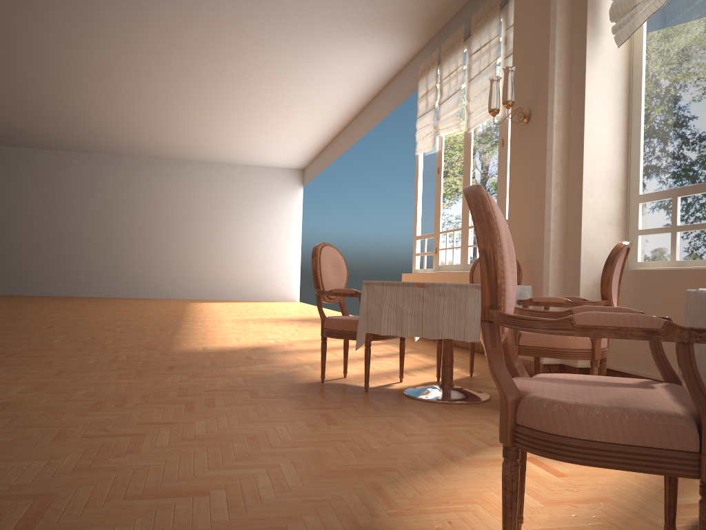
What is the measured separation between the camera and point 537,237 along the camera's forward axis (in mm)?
4410

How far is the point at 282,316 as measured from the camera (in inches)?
433

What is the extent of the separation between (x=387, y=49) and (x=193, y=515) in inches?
318

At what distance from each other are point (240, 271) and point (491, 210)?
1694cm

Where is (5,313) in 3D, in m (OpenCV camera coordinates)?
(-5.37, 0.64, 9.45)

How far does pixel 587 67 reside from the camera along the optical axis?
4167mm

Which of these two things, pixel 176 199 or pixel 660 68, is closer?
pixel 660 68

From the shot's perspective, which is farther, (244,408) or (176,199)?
(176,199)

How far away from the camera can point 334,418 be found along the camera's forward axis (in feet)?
9.77

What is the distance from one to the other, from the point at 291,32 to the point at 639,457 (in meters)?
8.02

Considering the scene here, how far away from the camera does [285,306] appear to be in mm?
14895

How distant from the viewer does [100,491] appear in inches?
74.0

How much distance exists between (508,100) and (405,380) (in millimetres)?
2133

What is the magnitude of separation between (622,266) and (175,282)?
51.2 ft

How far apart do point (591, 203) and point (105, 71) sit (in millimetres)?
8704

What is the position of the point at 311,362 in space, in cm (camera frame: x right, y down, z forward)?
(-34, 73, 497)

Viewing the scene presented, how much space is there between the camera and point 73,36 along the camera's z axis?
28.4 feet

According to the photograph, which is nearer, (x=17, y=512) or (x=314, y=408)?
(x=17, y=512)

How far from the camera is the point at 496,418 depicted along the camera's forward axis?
10.2 feet

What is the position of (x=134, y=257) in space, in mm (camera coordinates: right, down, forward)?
(-6159, -414, 17257)

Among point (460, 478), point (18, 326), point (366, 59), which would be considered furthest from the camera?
point (366, 59)

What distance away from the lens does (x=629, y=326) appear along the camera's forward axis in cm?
122

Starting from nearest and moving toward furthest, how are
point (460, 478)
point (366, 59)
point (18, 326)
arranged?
point (460, 478), point (18, 326), point (366, 59)
